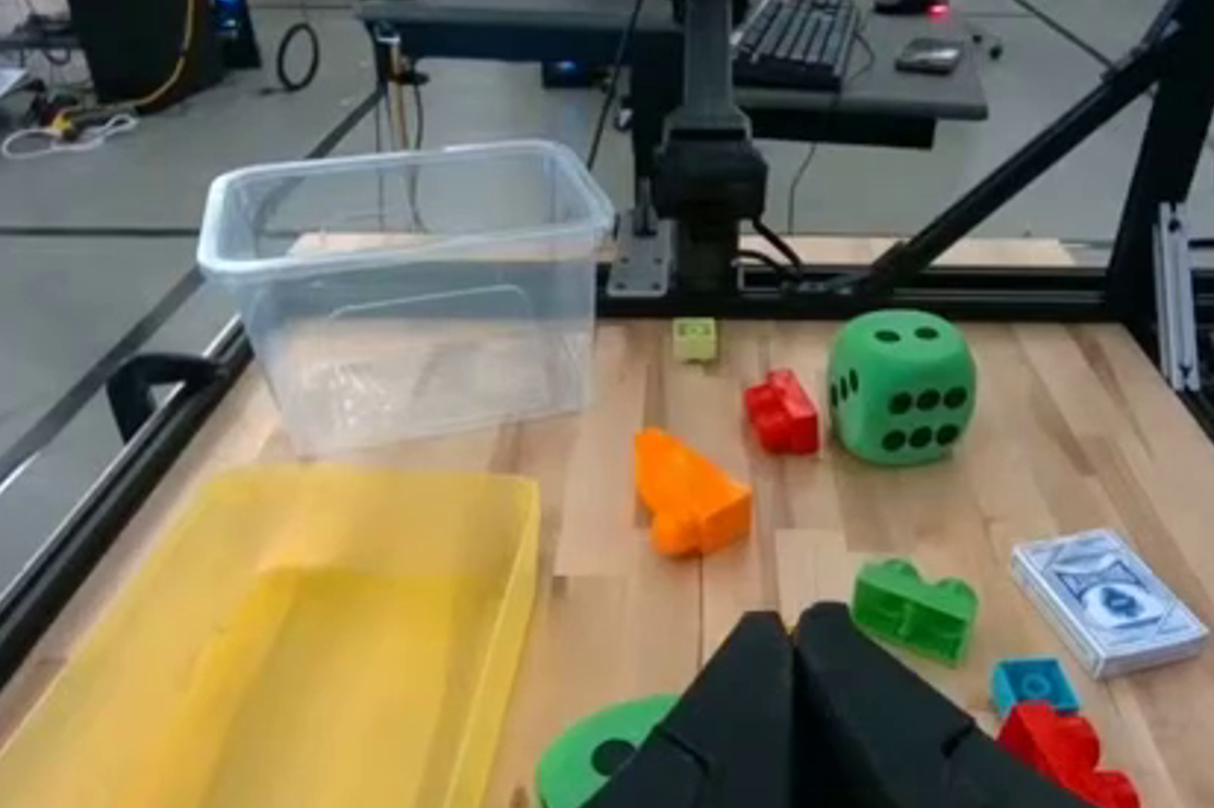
What's the green die @ (900, 368)'s width?
About 9.4cm
width of the white bin @ (404, 262)?
About 21.9cm
Where along the depth axis is the white bin @ (404, 262), counting from the camera?
About 57.5cm
